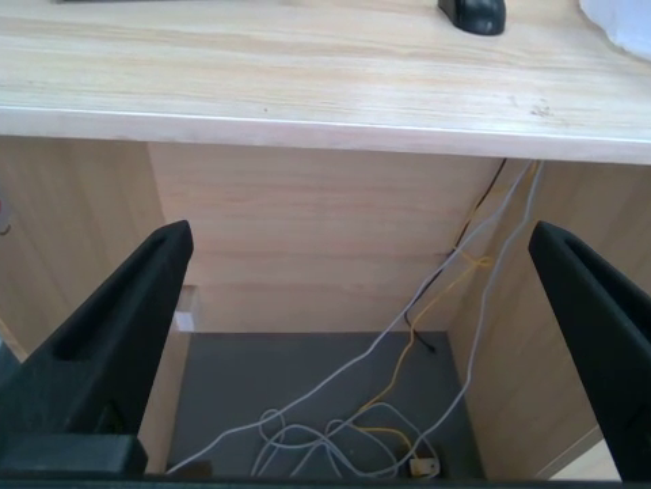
Let me know the depth of the spot at pixel column 539, row 52. [inches] Use a full sentence.
Answer:
From the lens, the spot at pixel column 539, row 52 is about 15.3in away.
What distance is the spot at pixel column 163, row 64 from the camera at? [inches] Use a full sentence.
Answer:
The spot at pixel column 163, row 64 has a depth from the camera of 12.8in.
depth from camera for the spot at pixel column 604, row 306
[inches] Use a full sentence.
Answer:
The spot at pixel column 604, row 306 lies at roughly 3.9in from the camera.
